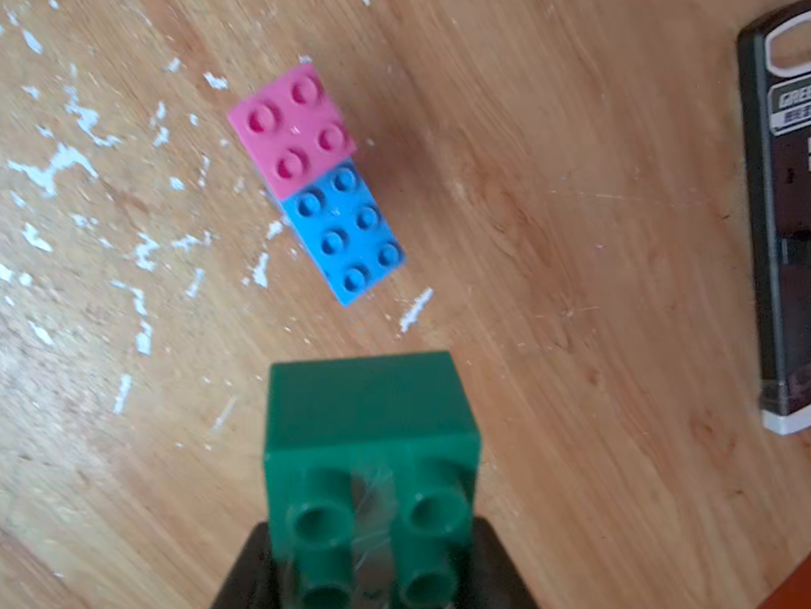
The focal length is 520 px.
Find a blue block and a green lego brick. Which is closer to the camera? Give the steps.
Blue block: at (333, 211), depth ≈ 19.5 cm
Green lego brick: at (369, 439), depth ≈ 7.4 cm
Comparison: 7.4 < 19.5
Closer to the camera: green lego brick
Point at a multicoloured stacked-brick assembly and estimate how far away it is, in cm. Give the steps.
Location: (297, 140)
Opposite edges: (265, 86), (382, 278)
Size in the image = √((382 - 265)² + (278 - 86)²) = 225 px
Actual size ≈ 8.0 cm
Distance from the camera = focal length × actual size / size in the image = 520 × 8.0 / 225 = 18.5 cm
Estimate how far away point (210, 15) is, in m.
0.247
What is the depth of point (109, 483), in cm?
26.5
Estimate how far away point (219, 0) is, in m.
0.247
